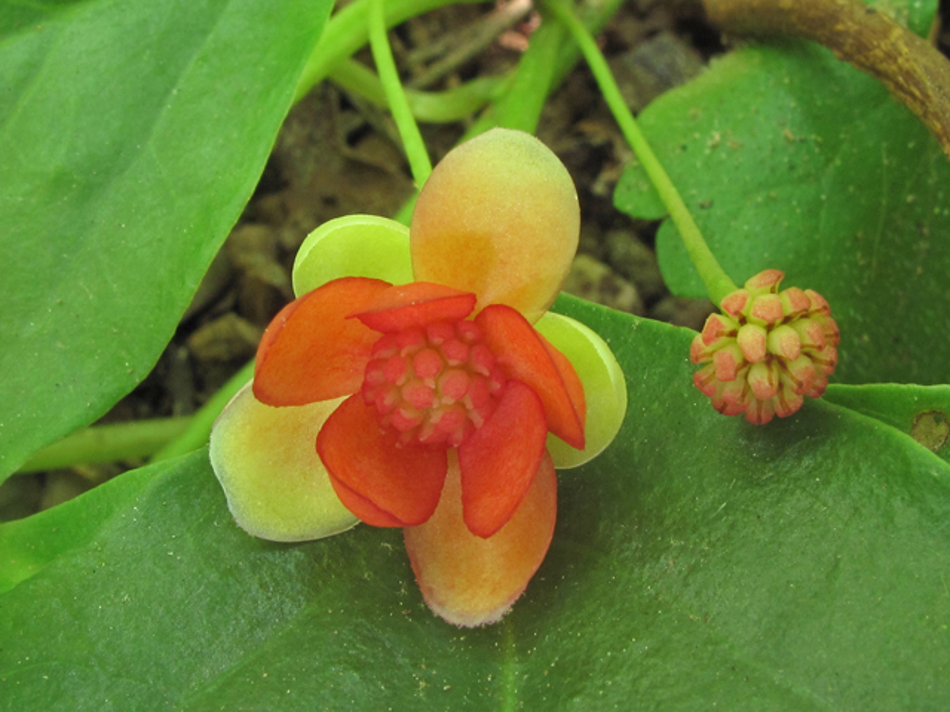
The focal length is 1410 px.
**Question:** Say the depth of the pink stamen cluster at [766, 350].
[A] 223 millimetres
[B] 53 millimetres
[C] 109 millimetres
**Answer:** [B] 53 millimetres

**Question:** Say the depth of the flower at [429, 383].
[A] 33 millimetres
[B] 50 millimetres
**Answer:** [B] 50 millimetres

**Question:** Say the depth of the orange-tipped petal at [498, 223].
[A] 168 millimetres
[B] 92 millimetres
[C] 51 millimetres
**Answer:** [C] 51 millimetres

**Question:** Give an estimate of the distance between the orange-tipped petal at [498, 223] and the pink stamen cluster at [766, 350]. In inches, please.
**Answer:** 0.4 inches

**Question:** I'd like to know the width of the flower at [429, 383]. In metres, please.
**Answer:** 0.015 metres

